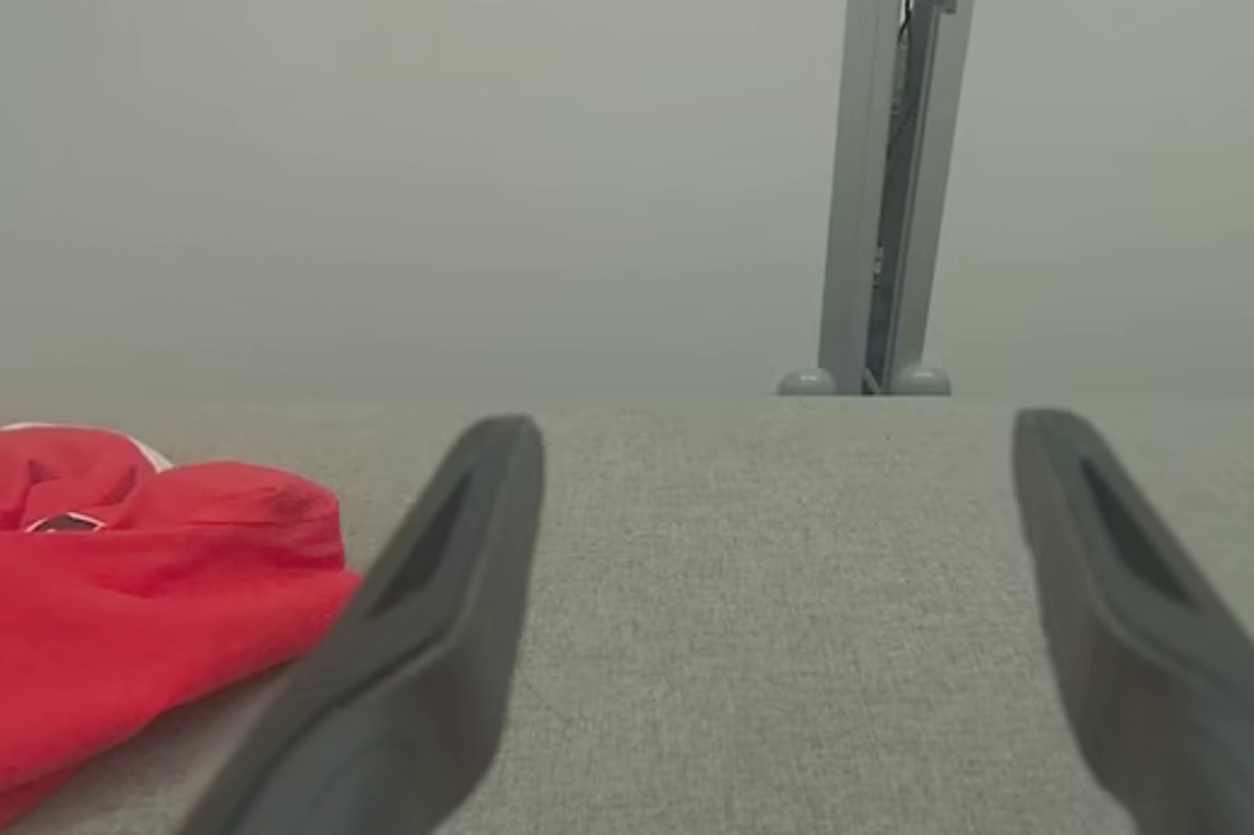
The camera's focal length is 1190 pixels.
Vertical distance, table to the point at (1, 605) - 3.2 cm.
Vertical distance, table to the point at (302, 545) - 2.2 cm.
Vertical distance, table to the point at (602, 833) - 0.0 cm.
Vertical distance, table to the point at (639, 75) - 5.8 cm.
